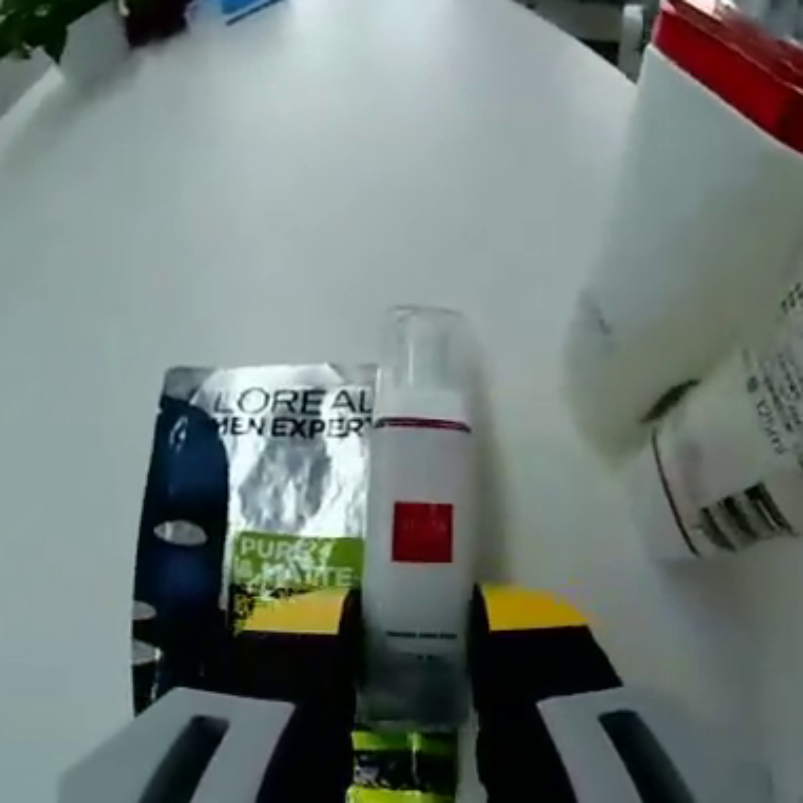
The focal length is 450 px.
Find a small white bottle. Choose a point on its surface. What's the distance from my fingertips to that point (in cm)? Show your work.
Where the fingertips would meet: pixel (391, 570), depth ≈ 12.4 cm
Small white bottle: pixel (422, 492), depth ≈ 11.6 cm
Ahead = object depth − fingertip depth = 11.6 − 12.4 = -0.8 cm
Right of the fingertips ≈ 0.8 cm
Down from the fingertips ≈ -2.6 cm
Distance = √(ahead² + right² + down²) = √((-0.8)² + 0.8² + (-2.6)²) = 2.8 cm
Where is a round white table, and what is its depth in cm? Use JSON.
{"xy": [102, 260], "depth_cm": 21.7}
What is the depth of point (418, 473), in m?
0.120
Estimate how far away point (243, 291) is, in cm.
18.7
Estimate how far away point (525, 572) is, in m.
0.128
